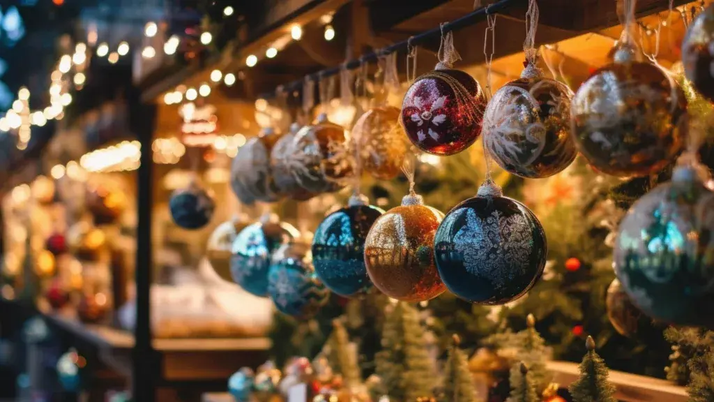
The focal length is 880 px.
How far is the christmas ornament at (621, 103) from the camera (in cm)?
123.1
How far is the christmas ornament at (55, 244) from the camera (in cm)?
680.1
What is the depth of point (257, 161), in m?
2.691
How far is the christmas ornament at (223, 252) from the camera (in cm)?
313.7
